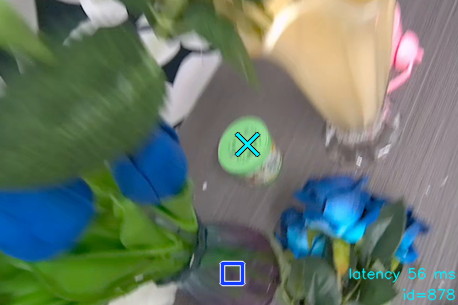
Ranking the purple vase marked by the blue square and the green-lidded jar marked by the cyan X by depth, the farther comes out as the green-lidded jar.
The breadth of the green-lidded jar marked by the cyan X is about 6.7 centimeters.
